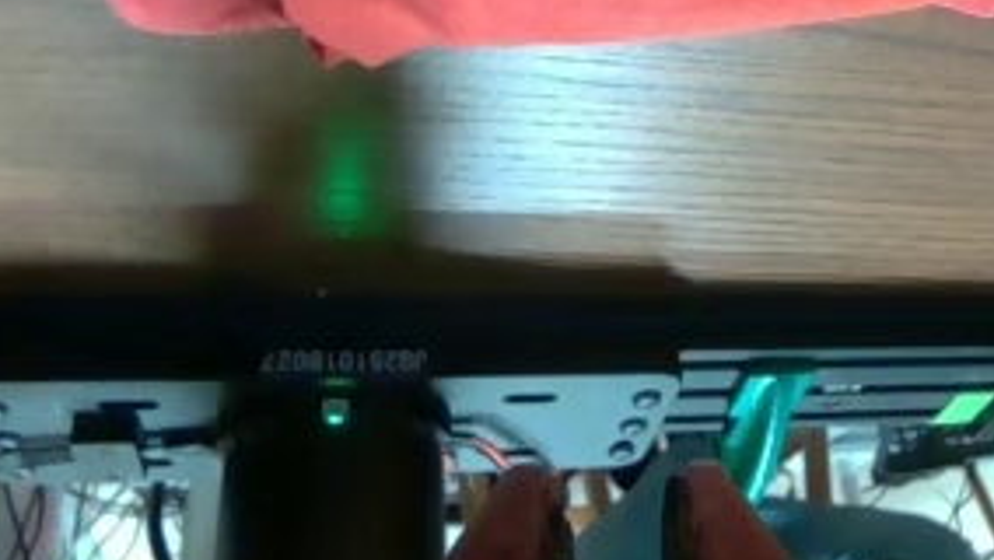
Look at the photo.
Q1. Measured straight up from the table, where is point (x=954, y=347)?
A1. 1.7 cm

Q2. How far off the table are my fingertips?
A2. 13.9 cm

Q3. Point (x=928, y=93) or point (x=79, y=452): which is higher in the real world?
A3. point (x=79, y=452)

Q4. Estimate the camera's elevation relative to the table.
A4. 17.2 cm

